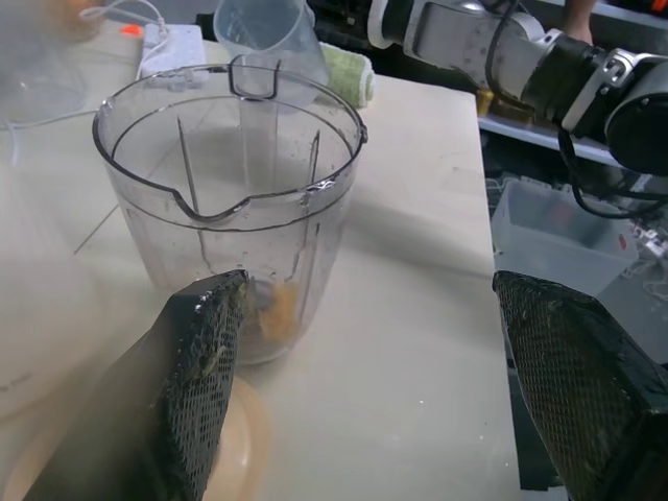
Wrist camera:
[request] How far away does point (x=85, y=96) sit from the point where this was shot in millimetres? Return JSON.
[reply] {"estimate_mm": 528}
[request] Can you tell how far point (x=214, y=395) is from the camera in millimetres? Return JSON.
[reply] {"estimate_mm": 73}
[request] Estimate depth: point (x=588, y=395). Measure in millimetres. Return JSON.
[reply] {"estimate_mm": 64}
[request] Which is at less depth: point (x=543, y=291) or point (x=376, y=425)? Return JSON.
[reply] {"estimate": "point (x=543, y=291)"}
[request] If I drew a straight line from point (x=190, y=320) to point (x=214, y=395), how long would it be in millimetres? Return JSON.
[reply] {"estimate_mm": 15}
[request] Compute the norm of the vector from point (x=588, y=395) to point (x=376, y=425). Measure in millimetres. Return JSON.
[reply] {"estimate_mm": 238}
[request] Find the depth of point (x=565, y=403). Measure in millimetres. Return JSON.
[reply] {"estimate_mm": 71}
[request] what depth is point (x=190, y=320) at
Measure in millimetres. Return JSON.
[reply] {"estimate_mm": 67}
